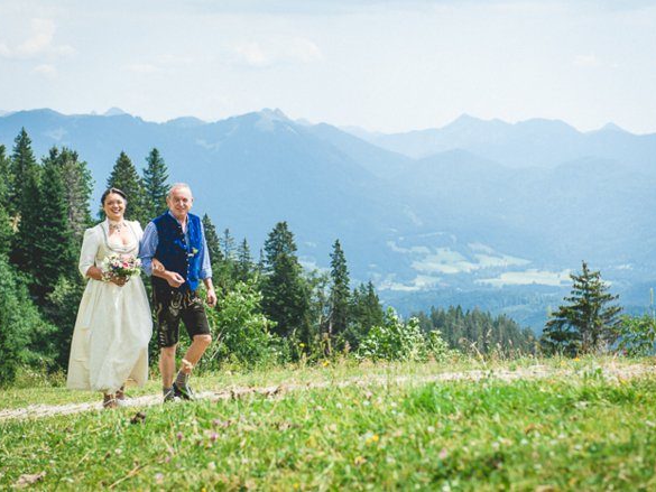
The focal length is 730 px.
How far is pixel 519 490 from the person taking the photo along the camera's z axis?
4.57 m

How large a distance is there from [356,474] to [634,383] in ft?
10.3

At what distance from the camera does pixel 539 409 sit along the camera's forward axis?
6.31 m

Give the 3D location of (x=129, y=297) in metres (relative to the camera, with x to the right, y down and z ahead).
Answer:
(-2.88, 0.75, 10.61)

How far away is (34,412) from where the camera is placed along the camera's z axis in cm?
1243

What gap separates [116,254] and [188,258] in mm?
1195

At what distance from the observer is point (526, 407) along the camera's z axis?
6.36 m

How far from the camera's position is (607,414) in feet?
19.7

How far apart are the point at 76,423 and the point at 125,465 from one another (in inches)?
87.9

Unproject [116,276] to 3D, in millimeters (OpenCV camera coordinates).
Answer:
(-2993, 428, 10342)

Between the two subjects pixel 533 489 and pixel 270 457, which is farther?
pixel 270 457

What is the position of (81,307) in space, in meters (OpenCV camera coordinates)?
(-3.61, 0.90, 10.72)

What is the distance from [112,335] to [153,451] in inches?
152

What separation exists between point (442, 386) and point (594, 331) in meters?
63.2

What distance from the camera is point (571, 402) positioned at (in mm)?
6442

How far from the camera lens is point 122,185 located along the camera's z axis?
7161cm

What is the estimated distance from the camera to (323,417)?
6.87 metres

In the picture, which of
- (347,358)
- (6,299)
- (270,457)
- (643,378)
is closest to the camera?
(270,457)

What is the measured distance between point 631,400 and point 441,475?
7.79 feet

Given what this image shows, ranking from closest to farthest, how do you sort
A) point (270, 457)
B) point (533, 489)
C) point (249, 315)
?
point (533, 489) → point (270, 457) → point (249, 315)

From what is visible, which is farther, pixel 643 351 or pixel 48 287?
pixel 48 287

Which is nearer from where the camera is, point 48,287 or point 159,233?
point 159,233

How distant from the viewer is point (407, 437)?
589cm
